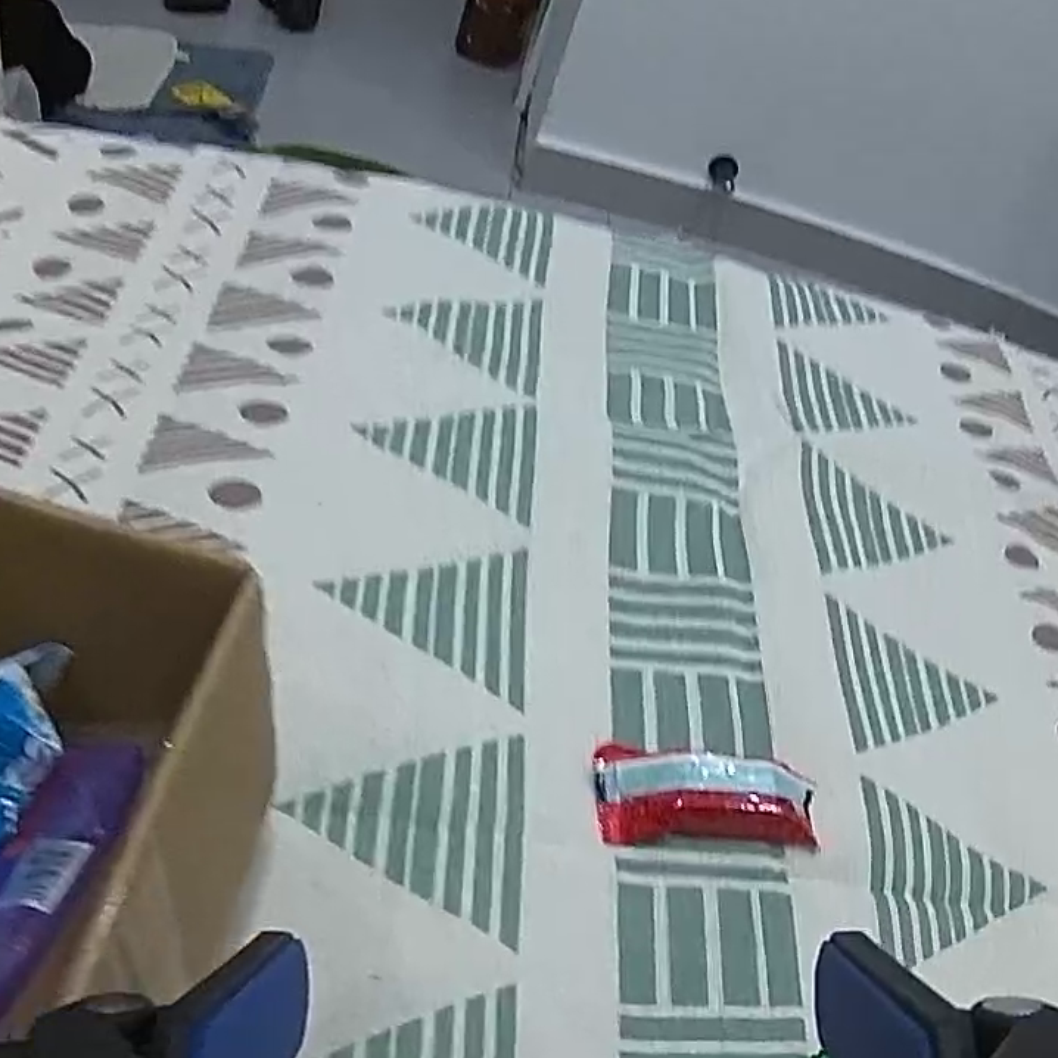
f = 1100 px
If the gripper picked up the red snack packet, would it bring it closer to the camera or farther from the camera to place it at the cardboard box at (223,724)? Format: JSON -> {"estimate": "closer"}
Which direction must the red snack packet be moved, horizontally, to be centred in the photograph? Format: JSON -> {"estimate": "left"}
When the red snack packet is moved to the cardboard box at (223,724), does it go right or left in the photo? Format: JSON -> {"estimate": "left"}
With an aperture of 59 mm, is the gripper wide enough for the red snack packet? Format: JSON -> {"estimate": true}
